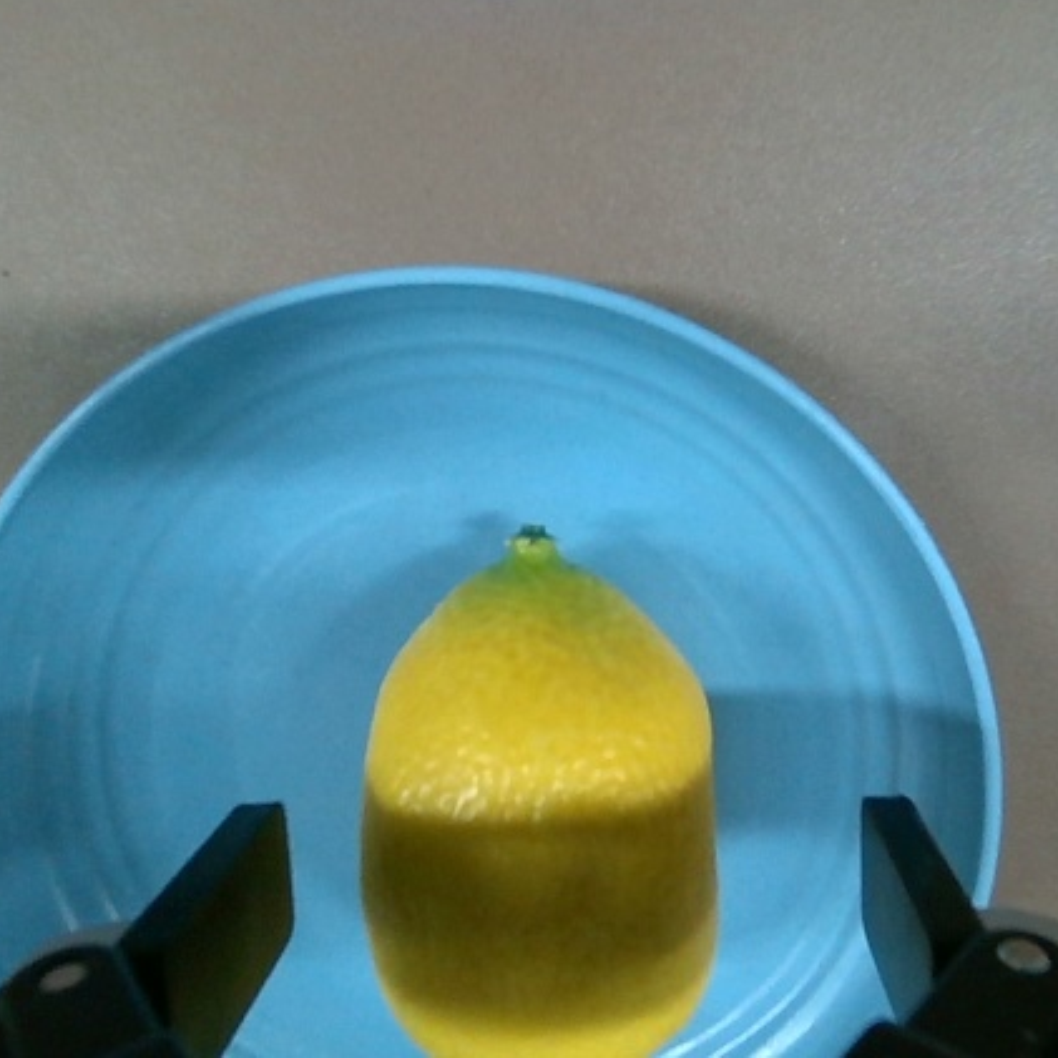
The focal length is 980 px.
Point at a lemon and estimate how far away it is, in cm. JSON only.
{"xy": [539, 795], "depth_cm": 13.7}
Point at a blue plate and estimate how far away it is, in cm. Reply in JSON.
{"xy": [131, 579], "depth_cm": 17.9}
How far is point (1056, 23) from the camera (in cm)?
17.9
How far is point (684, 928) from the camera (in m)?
0.145
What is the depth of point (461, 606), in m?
0.158
